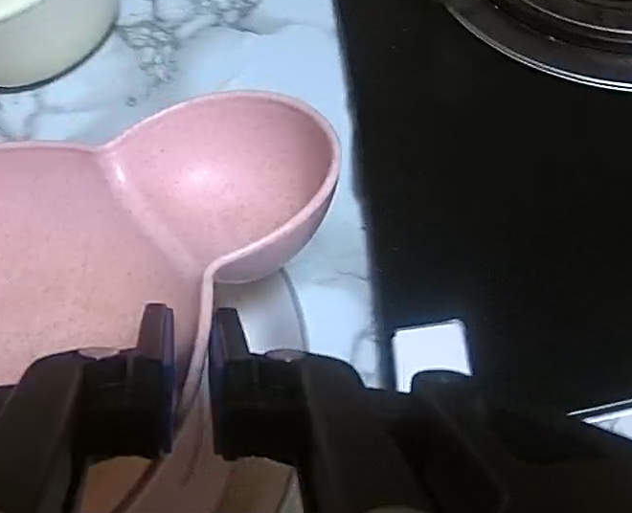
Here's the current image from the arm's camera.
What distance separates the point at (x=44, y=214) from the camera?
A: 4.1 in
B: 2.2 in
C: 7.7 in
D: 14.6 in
C

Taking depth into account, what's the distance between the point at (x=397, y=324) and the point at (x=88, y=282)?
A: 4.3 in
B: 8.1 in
A

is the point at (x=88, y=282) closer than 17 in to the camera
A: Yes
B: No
A

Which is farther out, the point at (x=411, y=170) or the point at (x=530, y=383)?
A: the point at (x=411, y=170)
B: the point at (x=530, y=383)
A

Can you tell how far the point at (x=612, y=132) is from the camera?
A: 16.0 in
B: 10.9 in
B

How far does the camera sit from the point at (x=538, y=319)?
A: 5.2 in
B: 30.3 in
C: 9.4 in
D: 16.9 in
C

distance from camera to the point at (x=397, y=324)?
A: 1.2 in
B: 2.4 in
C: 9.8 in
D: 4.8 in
C

